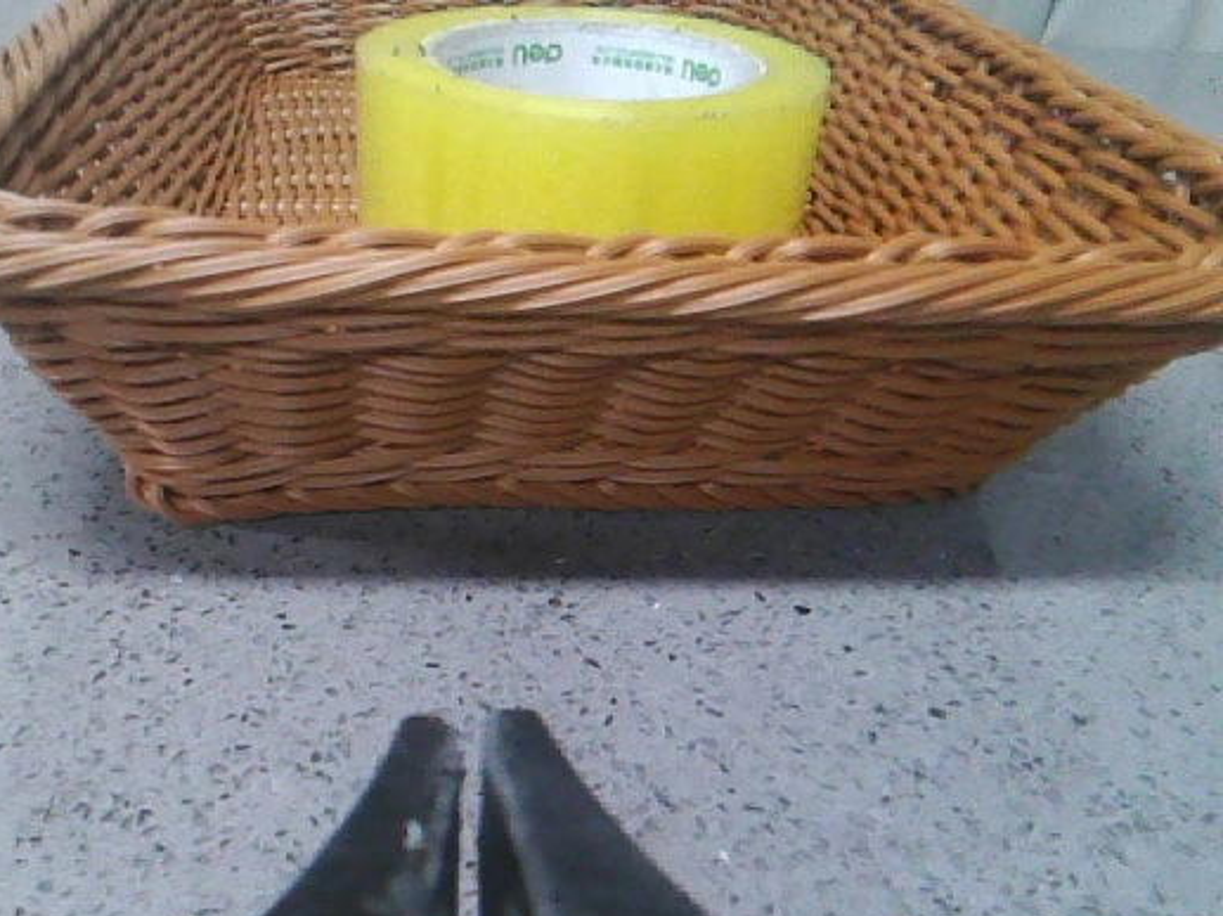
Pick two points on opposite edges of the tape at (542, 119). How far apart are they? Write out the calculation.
Real span: about 10.2 cm
Edge pixels: (360, 121), (819, 121)
Span in the image = 819 - 360 = 459 px
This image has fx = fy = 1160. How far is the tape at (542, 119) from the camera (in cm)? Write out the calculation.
Distance = focal length * real span / span in the image = 1160 * 10.2 / 459 = 25.8 cm
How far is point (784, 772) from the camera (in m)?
0.181
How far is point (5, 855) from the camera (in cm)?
16.4
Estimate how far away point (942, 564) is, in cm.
22.7
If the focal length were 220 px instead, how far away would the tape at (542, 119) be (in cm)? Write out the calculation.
Distance = focal length * real span / span in the image = 220 * 10.2 / 459 = 4.9 cm
